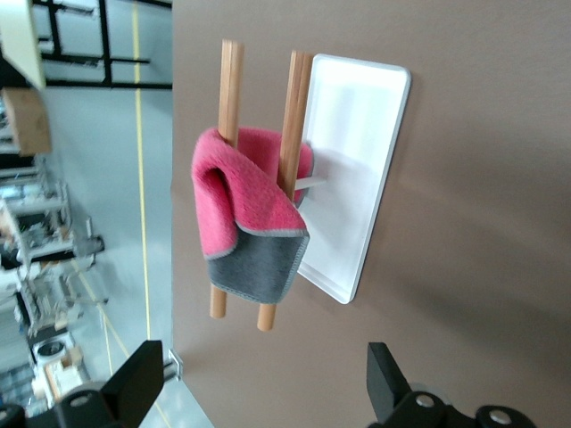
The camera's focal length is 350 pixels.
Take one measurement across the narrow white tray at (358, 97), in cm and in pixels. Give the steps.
Physical size ≈ 24.0 cm
Opposite edges: (327, 292), (363, 60)
Size in pixels = √((363 - 327)² + (292 - 60)²) = 235 px
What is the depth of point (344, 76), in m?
0.318
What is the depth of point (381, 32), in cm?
28.5
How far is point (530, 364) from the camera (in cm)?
25.8
